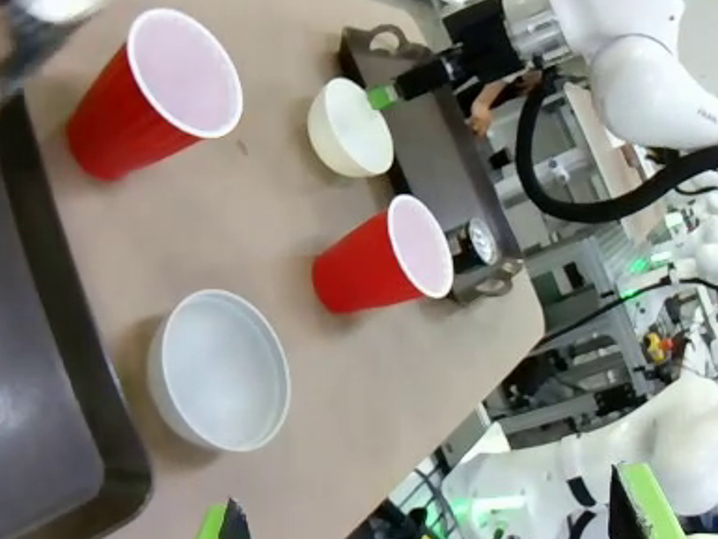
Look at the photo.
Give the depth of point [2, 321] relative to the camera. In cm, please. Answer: 35.6
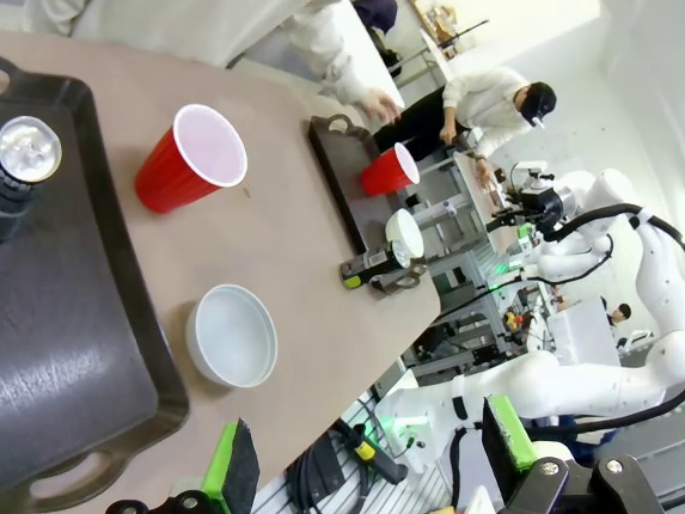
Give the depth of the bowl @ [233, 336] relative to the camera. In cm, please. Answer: 47.3
